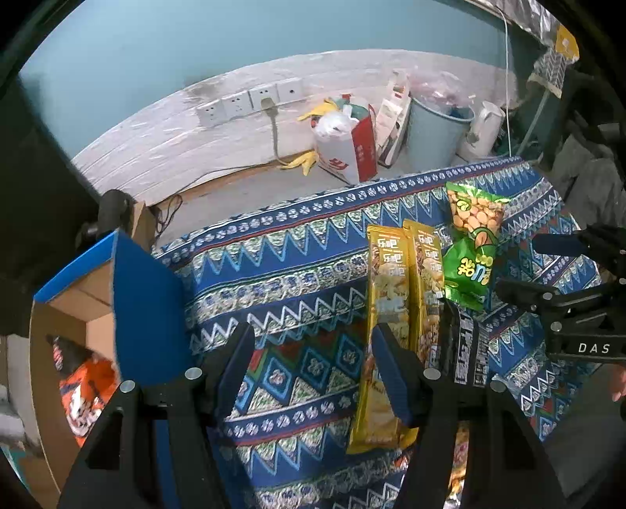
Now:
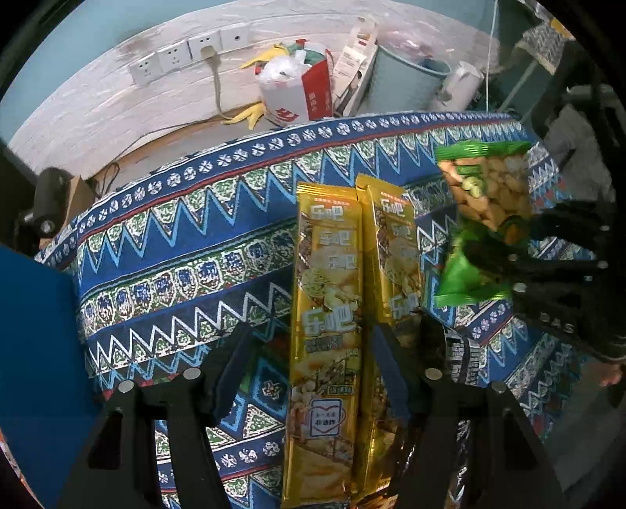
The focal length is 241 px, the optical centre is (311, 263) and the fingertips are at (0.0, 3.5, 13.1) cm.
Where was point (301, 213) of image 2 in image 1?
[371, 243]
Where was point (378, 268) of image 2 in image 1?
[417, 274]
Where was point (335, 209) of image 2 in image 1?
[392, 241]
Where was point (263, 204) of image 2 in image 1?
[344, 238]
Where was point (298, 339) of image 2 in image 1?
[373, 320]
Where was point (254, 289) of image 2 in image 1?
[341, 291]
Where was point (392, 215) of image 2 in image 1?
[425, 244]
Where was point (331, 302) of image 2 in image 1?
[391, 295]
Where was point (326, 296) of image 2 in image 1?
[388, 291]
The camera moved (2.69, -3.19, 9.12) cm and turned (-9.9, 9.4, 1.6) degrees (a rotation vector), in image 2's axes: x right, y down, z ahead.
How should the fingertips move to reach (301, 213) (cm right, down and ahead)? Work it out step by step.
In image 1: (371, 243)
Lens distortion: too large to triangulate
Depth ≈ 14.4 cm
Right of the camera = (x − centre x) × depth / focal length = (301 − 311) × 14.4 / 241 = -0.6 cm
Down from the camera = (y − centre y) × depth / focal length = (213 − 263) × 14.4 / 241 = -3.0 cm
Offset = (right, down, depth) − fingertips = (-0.6, -3.0, 14.4) − (0.0, 3.5, 13.1) = (-0.6, -6.5, 1.3) cm
Is that point where the fingertips would close? no
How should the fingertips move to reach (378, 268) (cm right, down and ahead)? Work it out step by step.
In image 1: (417, 274)
Lens distortion: small
Corrected for the turn = (417, 274) rotated by (9.9, -9.4, -1.6) degrees = (373, 230)
Parallax in y = 230 − 268 = -38 px
Pixels from centre = 230 − 263 = -33 px
Depth = (focal length × move down − pixels from centre × move ahead) / parallax = (241 × (-3.19) − (-33) × 9.12) / (-38) = (-768.79 − (-300.96)) / (-38) = -467.83 / (-38) = 12.3 cm
Right of the camera ≈ 3.6 cm
Down from the camera ≈ 0.2 cm
Offset = (right, down, depth) − fingertips = (3.6, 0.2, 12.3) − (0.0, 3.5, 13.1) = (3.6, -3.3, -0.8) cm
Is that point where the fingertips would close? no
